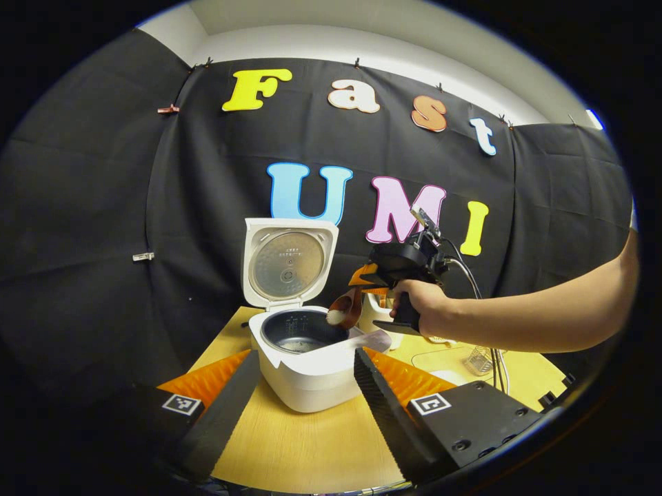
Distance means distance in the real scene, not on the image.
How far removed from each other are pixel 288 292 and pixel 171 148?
841 millimetres

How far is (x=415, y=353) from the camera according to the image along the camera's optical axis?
59.1cm

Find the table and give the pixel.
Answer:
[302,448]

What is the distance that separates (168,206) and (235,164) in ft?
1.126

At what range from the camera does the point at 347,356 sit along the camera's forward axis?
35.4 cm

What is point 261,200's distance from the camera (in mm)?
800

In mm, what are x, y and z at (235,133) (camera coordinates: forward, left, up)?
(726, 372, 537)

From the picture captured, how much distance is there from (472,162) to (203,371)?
1.241m

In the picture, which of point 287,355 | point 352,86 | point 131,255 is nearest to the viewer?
point 287,355

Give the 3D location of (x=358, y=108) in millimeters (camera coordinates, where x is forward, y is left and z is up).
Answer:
(782, -141, 688)

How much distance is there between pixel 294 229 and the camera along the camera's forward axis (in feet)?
1.605

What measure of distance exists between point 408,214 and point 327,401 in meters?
0.811

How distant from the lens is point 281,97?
2.377 feet

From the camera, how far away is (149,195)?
648 millimetres

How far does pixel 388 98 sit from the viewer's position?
2.547 feet

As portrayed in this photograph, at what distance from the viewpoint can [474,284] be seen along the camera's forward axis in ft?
1.352

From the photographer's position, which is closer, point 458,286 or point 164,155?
point 164,155

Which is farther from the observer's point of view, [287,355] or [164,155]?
[164,155]
